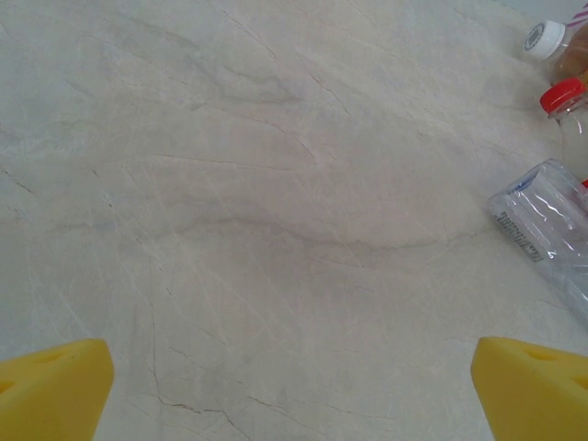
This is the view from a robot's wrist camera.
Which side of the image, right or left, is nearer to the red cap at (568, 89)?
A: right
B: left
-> A
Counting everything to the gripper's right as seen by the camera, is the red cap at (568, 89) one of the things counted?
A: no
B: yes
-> B
